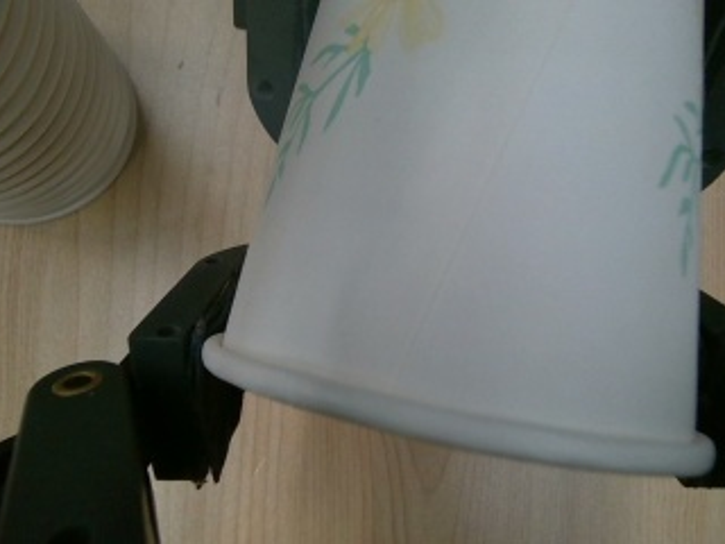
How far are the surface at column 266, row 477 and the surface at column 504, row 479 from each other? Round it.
Roughly 8cm.
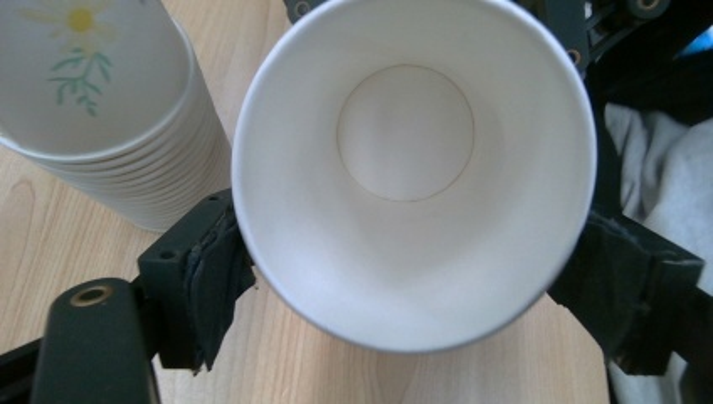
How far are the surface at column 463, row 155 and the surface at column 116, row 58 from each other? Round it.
Roughly 10cm.
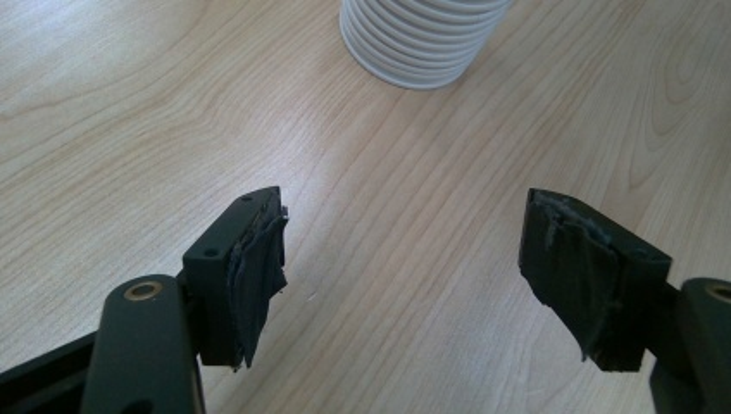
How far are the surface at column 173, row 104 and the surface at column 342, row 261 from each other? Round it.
Roughly 10cm.
